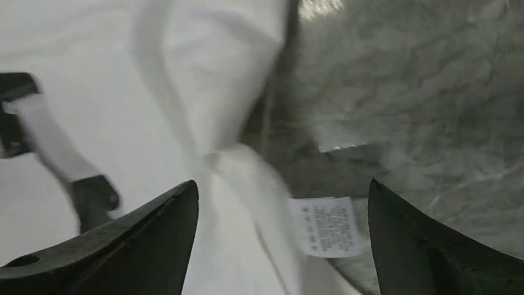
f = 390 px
the white cloth @ (143, 13) depth value (centimetres)	21
the white cloth @ (143, 13) sideways correction (centimetres; positive means left)	+8
